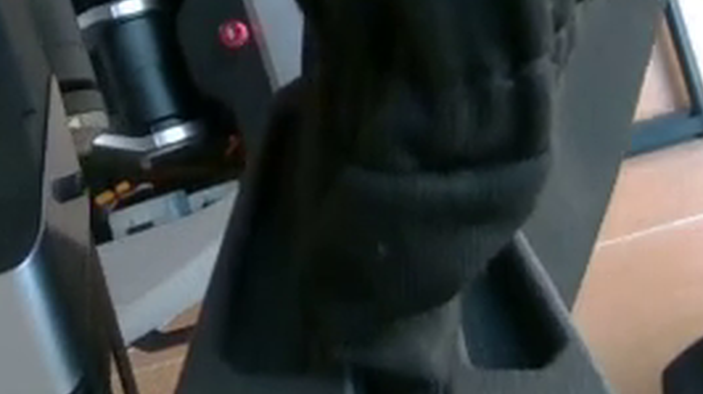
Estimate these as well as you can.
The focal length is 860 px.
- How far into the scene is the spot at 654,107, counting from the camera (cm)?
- 116.0 centimeters
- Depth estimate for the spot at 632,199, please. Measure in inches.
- 46.9 inches
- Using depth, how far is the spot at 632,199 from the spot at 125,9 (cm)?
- 71.8 centimeters
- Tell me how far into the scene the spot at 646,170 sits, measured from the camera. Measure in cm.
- 118.2 centimeters
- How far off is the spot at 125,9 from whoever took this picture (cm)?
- 91.8 centimeters
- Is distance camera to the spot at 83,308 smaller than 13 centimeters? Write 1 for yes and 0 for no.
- 0
